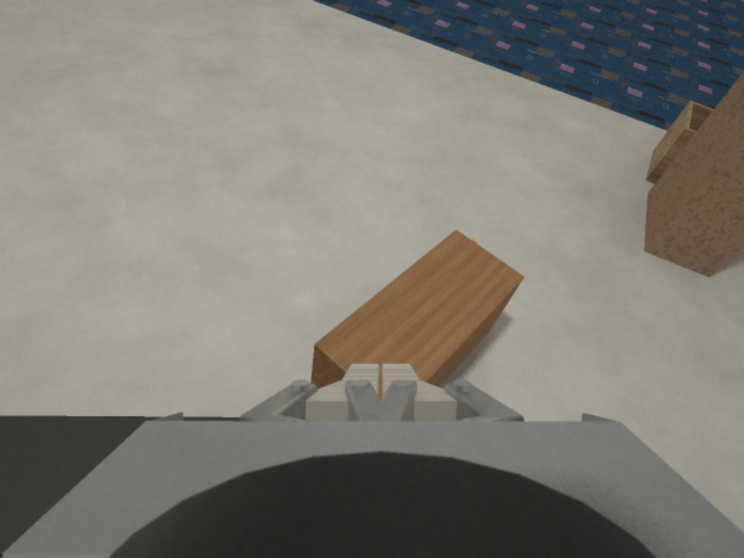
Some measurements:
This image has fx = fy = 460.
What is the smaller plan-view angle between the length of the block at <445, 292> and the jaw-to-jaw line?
Around 48°.
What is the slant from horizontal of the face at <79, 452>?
Around 0°.
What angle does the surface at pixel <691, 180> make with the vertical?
Around 0°.
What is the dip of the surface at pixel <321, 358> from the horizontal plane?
Around 89°.
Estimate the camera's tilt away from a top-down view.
Around 40°.
